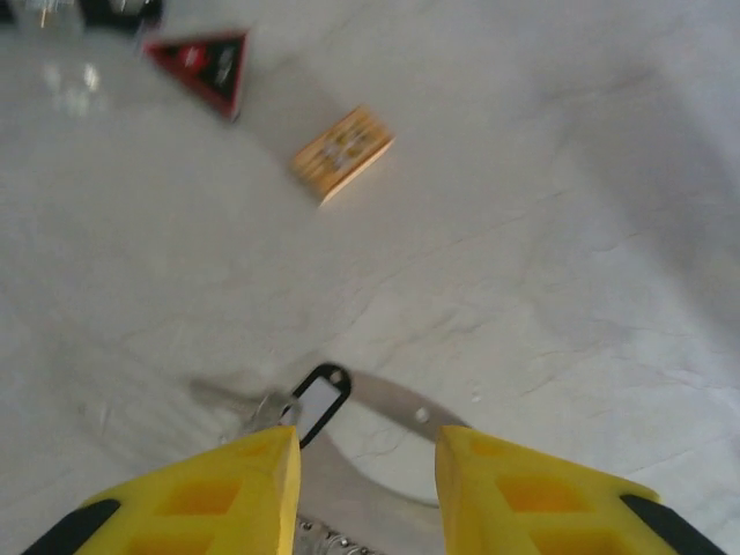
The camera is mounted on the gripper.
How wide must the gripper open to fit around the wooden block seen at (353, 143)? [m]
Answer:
Approximately 0.03 m
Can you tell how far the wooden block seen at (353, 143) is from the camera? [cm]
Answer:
Approximately 26 cm
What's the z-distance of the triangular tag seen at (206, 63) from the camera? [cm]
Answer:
Approximately 25 cm
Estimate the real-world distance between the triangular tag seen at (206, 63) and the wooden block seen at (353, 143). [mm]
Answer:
Approximately 91 mm
